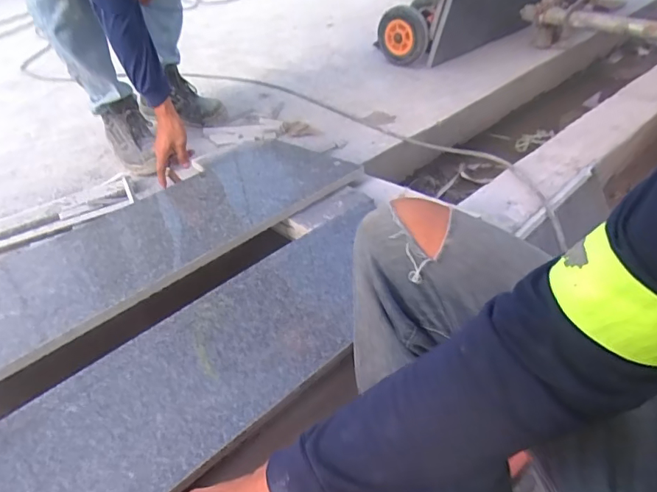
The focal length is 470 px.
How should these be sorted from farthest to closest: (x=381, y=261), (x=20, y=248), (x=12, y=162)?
(x=12, y=162)
(x=20, y=248)
(x=381, y=261)

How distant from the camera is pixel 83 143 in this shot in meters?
1.299

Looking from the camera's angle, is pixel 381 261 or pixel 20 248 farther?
pixel 20 248

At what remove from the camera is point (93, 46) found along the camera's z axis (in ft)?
3.273

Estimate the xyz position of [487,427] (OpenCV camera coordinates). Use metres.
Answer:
(0.114, 0.132, 0.358)

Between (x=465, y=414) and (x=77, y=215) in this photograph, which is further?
(x=77, y=215)

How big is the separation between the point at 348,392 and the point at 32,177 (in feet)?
3.308

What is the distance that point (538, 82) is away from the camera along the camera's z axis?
1675 millimetres

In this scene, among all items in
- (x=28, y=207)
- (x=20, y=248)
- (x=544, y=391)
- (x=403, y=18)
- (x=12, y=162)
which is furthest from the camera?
(x=403, y=18)

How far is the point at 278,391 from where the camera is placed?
21.64 inches

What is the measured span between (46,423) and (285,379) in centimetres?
28.4

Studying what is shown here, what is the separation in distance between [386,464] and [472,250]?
0.708ft

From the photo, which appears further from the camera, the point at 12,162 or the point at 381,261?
the point at 12,162

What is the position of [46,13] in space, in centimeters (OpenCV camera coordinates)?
(-59.1, -48.7, 92.2)

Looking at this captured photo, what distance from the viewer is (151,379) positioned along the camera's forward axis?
0.571m

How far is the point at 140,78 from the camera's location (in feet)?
3.101

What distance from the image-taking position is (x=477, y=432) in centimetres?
35.9

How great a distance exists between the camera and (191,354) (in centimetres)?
59.7

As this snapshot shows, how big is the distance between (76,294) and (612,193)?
4.045 feet

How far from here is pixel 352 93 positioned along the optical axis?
1.512 metres

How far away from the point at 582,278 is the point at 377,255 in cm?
20.5

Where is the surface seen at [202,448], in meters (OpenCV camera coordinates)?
(-0.136, 0.217, 0.497)

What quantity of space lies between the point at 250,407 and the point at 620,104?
122.9cm
